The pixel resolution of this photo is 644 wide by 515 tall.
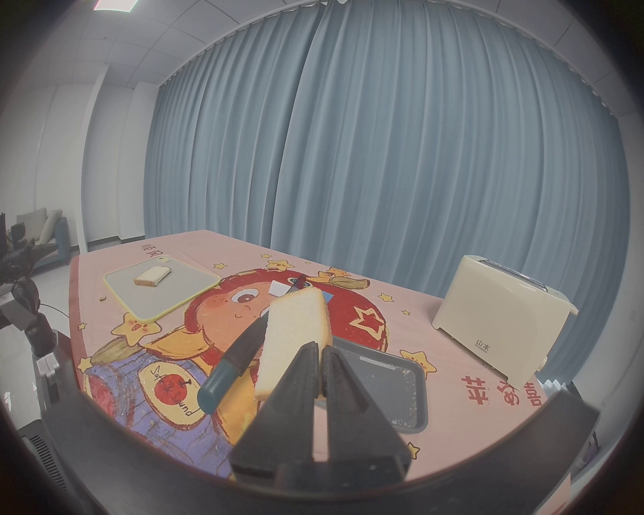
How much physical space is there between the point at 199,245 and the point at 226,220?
39.51 inches

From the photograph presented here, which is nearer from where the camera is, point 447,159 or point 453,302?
point 453,302

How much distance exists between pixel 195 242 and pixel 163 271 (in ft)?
0.929

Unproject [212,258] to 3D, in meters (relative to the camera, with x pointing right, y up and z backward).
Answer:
(-0.319, 0.000, -0.457)

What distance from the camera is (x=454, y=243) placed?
0.818 metres

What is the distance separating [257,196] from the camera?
46.08 inches

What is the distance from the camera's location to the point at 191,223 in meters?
1.588

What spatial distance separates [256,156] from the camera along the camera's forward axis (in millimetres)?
1089

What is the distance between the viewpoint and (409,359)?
0.210 m

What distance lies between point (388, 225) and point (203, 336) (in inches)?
36.63

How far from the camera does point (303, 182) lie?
1.043m

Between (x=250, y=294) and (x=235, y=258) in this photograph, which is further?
(x=235, y=258)

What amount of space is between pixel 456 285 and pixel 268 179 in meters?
1.164

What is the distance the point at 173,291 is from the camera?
27.0 centimetres

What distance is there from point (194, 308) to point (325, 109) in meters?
1.164

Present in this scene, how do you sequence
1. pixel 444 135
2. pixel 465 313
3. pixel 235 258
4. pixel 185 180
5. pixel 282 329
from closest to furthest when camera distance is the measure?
pixel 282 329, pixel 465 313, pixel 235 258, pixel 444 135, pixel 185 180

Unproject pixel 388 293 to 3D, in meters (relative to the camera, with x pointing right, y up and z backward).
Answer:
(0.175, -0.094, -0.436)

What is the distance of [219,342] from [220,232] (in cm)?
149.5

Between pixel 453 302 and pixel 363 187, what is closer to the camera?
pixel 453 302

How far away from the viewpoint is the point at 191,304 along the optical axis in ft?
0.850

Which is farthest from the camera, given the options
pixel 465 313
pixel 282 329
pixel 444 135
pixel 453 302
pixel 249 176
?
pixel 249 176

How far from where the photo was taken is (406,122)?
2.411ft

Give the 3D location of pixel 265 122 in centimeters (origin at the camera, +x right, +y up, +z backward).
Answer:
(-39.7, 95.9, -100.4)
